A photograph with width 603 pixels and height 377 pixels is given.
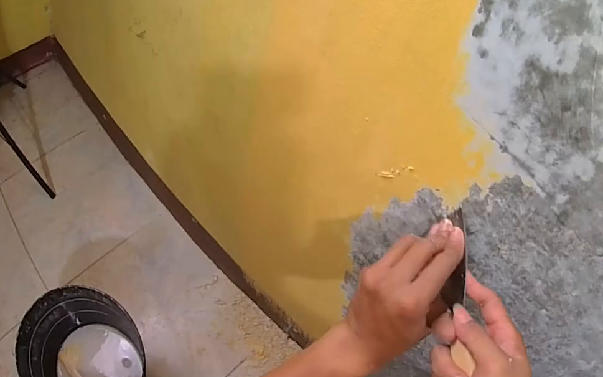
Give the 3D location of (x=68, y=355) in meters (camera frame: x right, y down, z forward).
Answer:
(-0.441, 0.295, 0.559)

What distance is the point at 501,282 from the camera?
0.329 m

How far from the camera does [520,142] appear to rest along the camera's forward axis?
25.2cm

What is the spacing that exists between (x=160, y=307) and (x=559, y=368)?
753mm

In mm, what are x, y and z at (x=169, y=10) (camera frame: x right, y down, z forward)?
(-202, -256, 495)

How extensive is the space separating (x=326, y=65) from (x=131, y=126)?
649 mm

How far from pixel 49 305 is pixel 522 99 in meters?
0.701

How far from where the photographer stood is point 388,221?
1.317 feet

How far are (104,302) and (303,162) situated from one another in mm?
414

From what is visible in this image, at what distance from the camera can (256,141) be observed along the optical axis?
19.77 inches

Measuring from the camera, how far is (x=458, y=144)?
294 mm

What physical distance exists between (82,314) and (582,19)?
75.7cm

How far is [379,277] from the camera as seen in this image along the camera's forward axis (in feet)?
0.997

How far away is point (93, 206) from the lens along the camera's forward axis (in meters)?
0.875

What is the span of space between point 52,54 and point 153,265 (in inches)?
35.34

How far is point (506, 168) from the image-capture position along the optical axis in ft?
0.893

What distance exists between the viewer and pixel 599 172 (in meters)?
0.213

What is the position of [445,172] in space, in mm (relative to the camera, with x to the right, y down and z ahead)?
(124, -15, 317)
